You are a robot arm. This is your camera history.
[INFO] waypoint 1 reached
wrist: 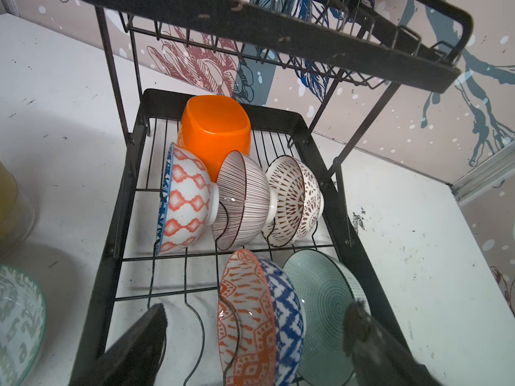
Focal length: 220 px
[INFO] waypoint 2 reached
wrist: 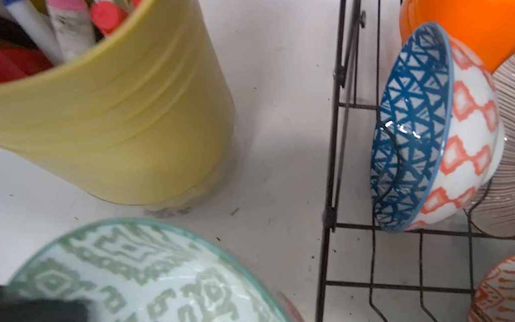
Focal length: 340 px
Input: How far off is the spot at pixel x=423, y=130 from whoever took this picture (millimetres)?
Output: 235 mm.
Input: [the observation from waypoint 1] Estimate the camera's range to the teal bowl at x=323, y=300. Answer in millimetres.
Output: Somewhere near 222 mm.
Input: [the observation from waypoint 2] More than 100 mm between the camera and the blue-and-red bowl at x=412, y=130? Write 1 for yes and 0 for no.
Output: 1
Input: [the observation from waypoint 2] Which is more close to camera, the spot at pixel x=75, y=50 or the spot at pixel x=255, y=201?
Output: It's the spot at pixel x=75, y=50.
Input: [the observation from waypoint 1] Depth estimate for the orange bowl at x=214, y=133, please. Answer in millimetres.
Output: The depth is 275 mm.
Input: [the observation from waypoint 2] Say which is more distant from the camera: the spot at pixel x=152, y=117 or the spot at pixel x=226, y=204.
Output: The spot at pixel x=226, y=204 is the more distant one.
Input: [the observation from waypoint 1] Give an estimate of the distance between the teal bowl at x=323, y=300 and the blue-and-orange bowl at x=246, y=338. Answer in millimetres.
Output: Somewhere around 88 mm.
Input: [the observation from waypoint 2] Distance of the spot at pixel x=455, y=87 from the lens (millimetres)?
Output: Roughly 143 mm from the viewpoint.
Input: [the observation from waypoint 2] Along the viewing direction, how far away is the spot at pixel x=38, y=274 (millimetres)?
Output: About 119 mm from the camera.
